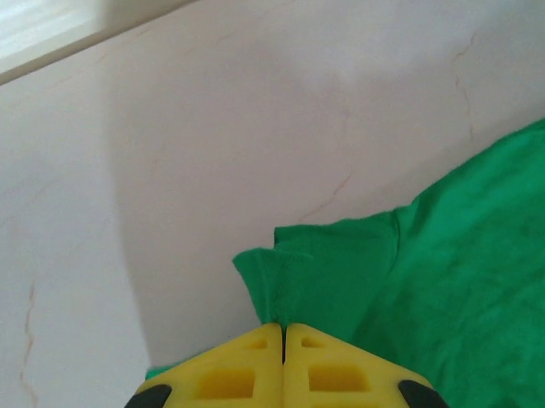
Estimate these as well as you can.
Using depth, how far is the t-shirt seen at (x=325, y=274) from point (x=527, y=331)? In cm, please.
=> 14.8 centimeters
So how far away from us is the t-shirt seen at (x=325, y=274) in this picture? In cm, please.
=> 26.2 centimeters
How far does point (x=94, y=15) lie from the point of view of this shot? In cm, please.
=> 39.4 centimeters
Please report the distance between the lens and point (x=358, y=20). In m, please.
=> 0.402 meters
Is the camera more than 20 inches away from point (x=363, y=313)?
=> no
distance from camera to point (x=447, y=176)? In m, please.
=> 0.300 meters
